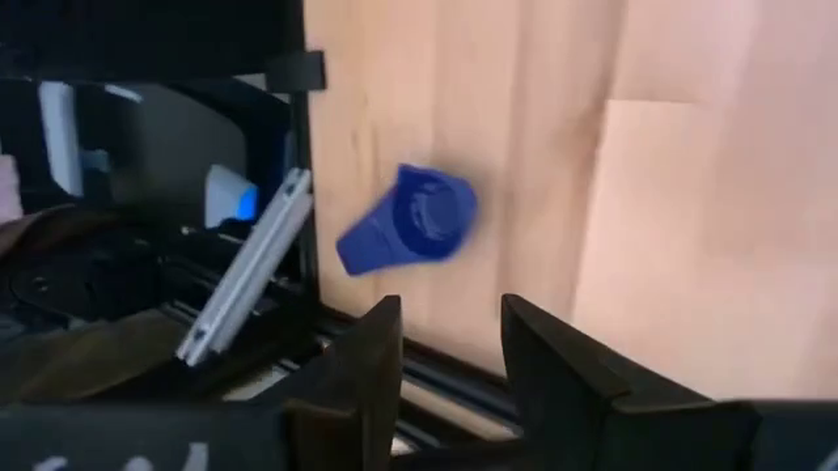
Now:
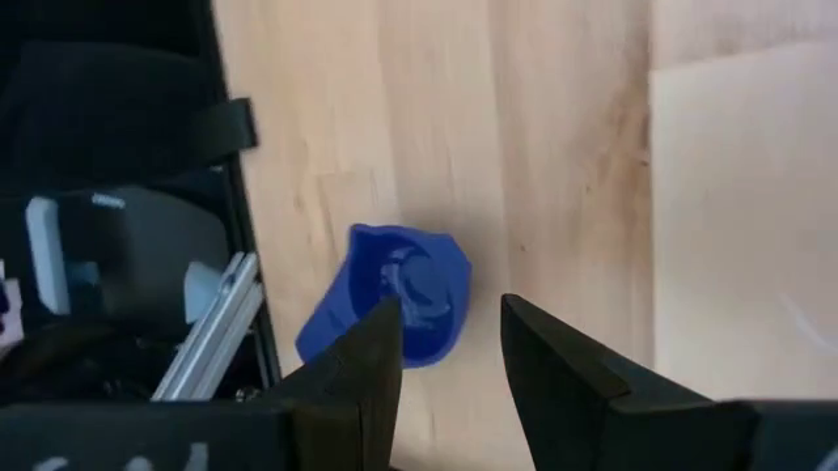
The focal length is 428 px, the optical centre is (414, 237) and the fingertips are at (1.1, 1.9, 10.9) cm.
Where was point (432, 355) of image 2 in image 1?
[440, 258]
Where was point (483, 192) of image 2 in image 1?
[492, 155]
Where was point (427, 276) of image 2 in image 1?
[446, 204]
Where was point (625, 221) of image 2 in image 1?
[576, 191]
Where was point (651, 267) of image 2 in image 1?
[586, 220]
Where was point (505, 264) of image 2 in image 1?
[498, 202]
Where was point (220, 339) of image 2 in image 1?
[275, 239]
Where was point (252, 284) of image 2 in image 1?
[305, 194]
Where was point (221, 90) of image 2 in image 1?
[300, 40]
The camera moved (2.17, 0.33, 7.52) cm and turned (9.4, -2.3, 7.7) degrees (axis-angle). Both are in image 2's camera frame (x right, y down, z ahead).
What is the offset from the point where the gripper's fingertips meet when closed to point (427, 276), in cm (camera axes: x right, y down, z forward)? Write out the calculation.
In image 1: (446, 204)
Lens distortion: small
Without the rotation = (446, 204) rotated by (-9.4, 2.3, -7.7) degrees = (463, 269)
Disparity in x = 463 − 427 = 36 px
Pixels from centre = 463 − 414 = 49 px
Depth = (focal length × move right − pixels from centre × move ahead) / disparity = (428 × 2.17 − 49 × 7.52) / 36 = (928.76 − 368.48) / 36 = 560.28 / 36 = 15.6 cm
Right of the camera = (x − centre x) × depth / focal length = (427 − 414) × 15.6 / 428 = 0.5 cm
Down from the camera = (y − centre y) × depth / focal length = (276 − 237) × 15.6 / 428 = 1.4 cm
Offset = (right, down, depth) − fingertips = (0.5, 1.4, 15.6) − (1.1, 1.9, 10.9) = (-0.6, -0.5, 4.7) cm
Is that point where the fingertips would close? no
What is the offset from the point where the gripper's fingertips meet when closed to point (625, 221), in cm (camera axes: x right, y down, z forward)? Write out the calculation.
In image 1: (576, 191)
Lens distortion: small
Without the rotation = (576, 191) rotated by (-9.4, 2.3, -7.7) degrees = (591, 238)
Disparity in x = 591 − 625 = -34 px
Pixels from centre = 591 − 414 = 177 px
Depth = (focal length × move right − pixels from centre × move ahead) / disparity = (428 × 2.17 − 177 × 7.52) / (-34) = (928.76 − 1331.04) / (-34) = -402.28 / (-34) = 11.8 cm
Right of the camera = (x − centre x) × depth / focal length = (625 − 414) × 11.8 / 428 = 5.8 cm
Down from the camera = (y − centre y) × depth / focal length = (221 − 237) × 11.8 / 428 = -0.4 cm
Offset = (right, down, depth) − fingertips = (5.8, -0.4, 11.8) − (1.1, 1.9, 10.9) = (4.7, -2.3, 0.9) cm
Is that point where the fingertips would close? no
